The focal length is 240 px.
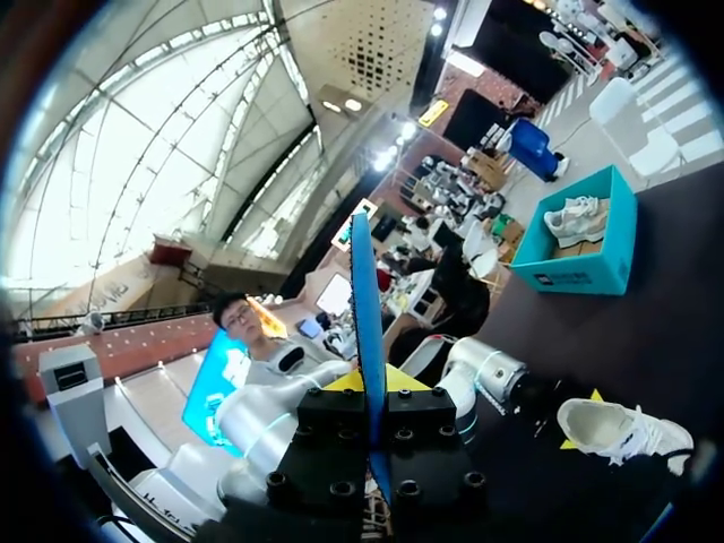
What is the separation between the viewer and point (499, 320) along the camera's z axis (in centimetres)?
79.1

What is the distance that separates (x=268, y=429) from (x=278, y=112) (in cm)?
617.7

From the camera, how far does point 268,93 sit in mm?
3575

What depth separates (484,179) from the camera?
172.46 inches

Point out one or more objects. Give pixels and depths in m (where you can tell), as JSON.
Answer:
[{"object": "insole", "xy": [364, 307], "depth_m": 0.089}, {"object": "shoe", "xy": [626, 430]}]

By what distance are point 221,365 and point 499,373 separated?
4.904ft

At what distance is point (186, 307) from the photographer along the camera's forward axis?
3.970 m

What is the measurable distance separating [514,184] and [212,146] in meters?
6.010

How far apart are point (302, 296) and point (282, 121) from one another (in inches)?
209.66

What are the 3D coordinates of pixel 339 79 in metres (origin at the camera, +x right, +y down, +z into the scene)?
(-1.047, -5.481, 4.820)

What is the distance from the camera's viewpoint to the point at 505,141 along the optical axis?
2402mm

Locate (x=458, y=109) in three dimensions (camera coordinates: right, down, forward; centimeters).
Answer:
(218.3, -457.0, 497.7)

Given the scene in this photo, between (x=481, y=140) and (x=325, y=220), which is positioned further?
(x=325, y=220)

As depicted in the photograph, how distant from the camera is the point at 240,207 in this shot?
5.311 metres

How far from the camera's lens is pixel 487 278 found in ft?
6.581

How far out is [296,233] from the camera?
22.903ft

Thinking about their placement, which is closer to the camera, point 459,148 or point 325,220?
point 459,148

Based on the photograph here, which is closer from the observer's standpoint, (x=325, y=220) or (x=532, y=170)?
(x=532, y=170)
